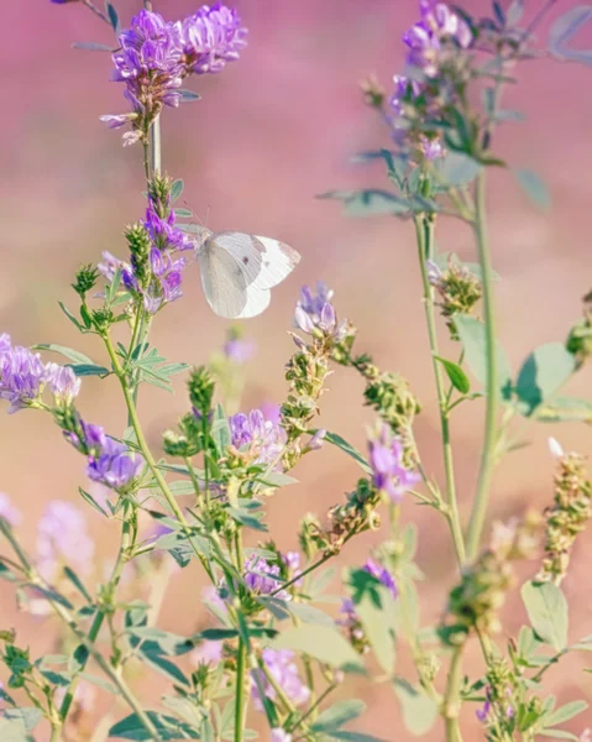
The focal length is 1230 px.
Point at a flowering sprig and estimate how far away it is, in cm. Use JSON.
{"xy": [169, 61], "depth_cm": 35.9}
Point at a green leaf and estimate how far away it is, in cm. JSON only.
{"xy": [375, 615], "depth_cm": 24.9}
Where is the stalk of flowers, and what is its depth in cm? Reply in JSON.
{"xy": [310, 367], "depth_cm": 33.0}
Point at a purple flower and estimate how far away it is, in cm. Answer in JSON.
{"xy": [63, 541], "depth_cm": 41.0}
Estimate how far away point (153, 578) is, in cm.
46.3
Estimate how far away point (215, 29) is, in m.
0.370
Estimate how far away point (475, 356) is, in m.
0.274
